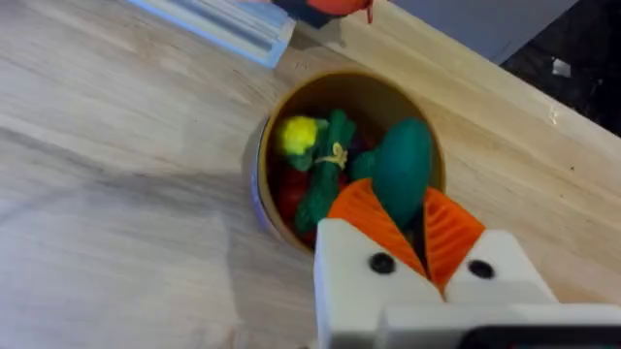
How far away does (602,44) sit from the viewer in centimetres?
192.7

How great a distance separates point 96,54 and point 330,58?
0.683 feet

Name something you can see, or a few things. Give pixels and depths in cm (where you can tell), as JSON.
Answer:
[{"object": "bucket", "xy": [292, 127], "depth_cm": 22.3}, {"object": "dark teal vegetable", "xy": [403, 168]}]

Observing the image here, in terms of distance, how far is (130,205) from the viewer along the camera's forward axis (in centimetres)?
27.6

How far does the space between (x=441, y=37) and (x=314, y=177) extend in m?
0.28

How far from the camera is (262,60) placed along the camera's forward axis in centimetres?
32.9

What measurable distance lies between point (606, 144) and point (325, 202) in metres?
0.48

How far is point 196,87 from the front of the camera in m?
0.31

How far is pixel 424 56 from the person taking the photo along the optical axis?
0.40m

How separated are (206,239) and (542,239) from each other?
15.18 inches

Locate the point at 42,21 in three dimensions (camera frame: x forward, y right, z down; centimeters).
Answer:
(27.5, -20.7, -12.2)

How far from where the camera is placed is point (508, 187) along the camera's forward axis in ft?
1.36

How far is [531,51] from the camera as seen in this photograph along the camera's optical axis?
5.673 ft

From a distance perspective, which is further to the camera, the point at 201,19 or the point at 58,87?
the point at 201,19

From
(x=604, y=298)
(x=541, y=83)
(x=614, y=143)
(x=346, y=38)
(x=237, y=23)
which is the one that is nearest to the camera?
(x=237, y=23)

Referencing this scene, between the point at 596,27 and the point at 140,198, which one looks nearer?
the point at 140,198

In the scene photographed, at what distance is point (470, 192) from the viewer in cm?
39.3

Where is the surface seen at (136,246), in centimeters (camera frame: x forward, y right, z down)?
(27.3, -13.2, 5.3)
